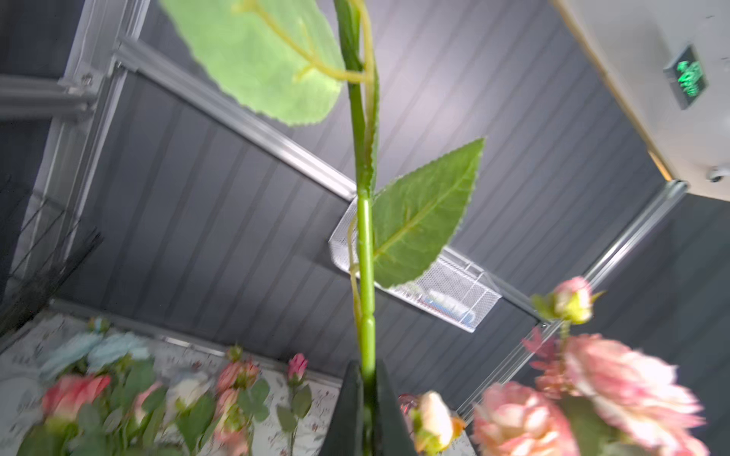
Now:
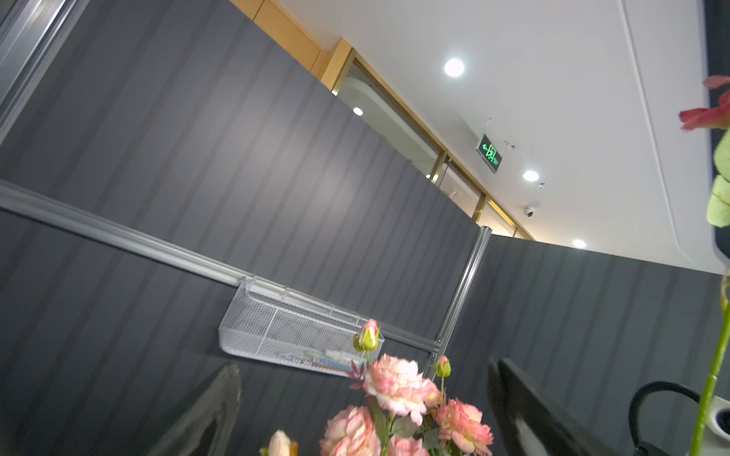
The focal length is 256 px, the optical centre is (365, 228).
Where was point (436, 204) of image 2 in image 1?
[613, 136]
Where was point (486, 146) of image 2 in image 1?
[686, 65]
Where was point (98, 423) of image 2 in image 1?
[230, 296]
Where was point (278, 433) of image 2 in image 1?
[433, 396]
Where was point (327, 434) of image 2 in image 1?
[489, 414]
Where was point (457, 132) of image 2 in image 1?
[634, 43]
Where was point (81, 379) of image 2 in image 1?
[218, 257]
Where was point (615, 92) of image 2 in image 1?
out of view
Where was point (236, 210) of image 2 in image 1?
hidden
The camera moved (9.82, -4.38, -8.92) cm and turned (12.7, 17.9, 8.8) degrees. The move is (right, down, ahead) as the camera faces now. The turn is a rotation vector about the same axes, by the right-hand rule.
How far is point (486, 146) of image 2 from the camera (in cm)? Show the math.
In image 1: (686, 65)
Lens distortion: small, but non-square pixels can throw off triangulation
Depth by eye ≈ 207.8 cm
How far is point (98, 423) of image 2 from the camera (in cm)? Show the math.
In image 1: (230, 296)
Lens distortion: small, but non-square pixels can throw off triangulation
Depth by eye ≈ 50.3 cm
